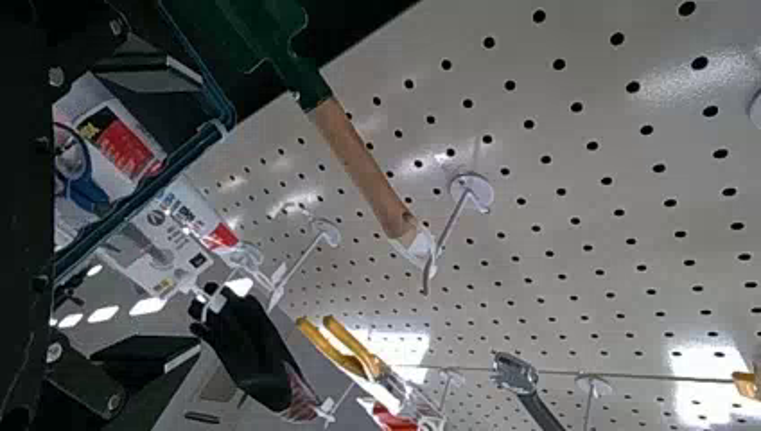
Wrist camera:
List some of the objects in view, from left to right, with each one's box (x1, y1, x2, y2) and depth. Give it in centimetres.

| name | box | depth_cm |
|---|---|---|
| blue handled scissors | [54, 122, 109, 216] | 26.7 |
| wooden handled green tool | [163, 0, 418, 250] | 17.3 |
| black glove | [188, 287, 300, 413] | 47.2 |
| metal pegboard hook | [255, 217, 341, 312] | 40.1 |
| yellow handled pliers | [296, 316, 386, 383] | 37.9 |
| metal pegboard hook | [312, 381, 355, 429] | 58.5 |
| metal pegboard hook | [422, 172, 494, 296] | 29.5 |
| metal pegboard hook | [438, 368, 465, 411] | 52.7 |
| metal pegboard hook | [576, 374, 614, 431] | 41.3 |

